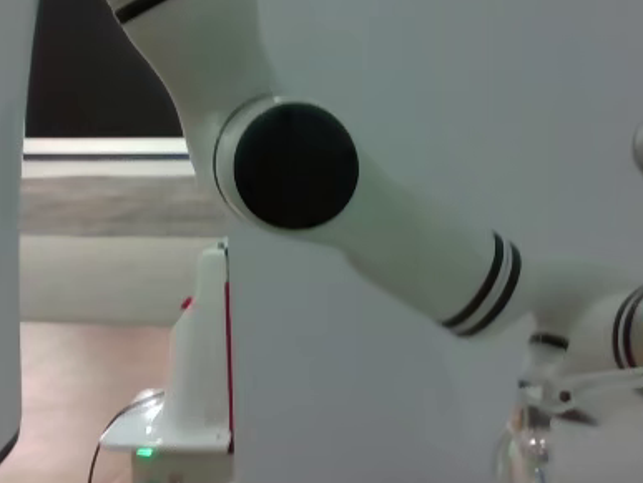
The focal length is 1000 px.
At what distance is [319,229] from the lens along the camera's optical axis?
18.25 inches

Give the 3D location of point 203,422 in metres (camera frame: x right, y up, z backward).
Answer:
(-0.230, -0.353, -1.977)

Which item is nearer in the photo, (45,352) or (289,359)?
(289,359)

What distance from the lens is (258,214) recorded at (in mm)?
440

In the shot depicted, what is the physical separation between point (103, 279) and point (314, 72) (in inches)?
113.43

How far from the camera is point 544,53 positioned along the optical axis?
74.1 centimetres

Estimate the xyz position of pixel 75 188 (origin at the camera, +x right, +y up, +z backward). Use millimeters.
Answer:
(-1004, 218, -4107)

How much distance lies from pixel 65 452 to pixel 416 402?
1.803 metres

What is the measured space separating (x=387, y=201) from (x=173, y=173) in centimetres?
365.8

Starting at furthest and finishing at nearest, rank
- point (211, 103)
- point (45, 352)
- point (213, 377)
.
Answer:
point (45, 352)
point (213, 377)
point (211, 103)

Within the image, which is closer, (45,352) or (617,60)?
(617,60)

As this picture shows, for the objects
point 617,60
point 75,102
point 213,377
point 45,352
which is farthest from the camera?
point 75,102

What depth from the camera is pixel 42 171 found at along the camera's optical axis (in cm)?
415.0

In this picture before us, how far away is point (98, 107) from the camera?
4.086 metres

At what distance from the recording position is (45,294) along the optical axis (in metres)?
3.425

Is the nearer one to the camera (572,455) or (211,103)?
(211,103)

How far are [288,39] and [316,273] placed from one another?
18.6cm

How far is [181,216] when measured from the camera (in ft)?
13.360

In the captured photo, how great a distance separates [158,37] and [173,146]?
3.650m

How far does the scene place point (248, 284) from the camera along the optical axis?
2.672 feet

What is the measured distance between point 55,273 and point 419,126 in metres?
3.010

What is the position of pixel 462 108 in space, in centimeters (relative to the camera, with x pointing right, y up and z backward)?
(10.7, 10.1, -75.9)

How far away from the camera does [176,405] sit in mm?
1989
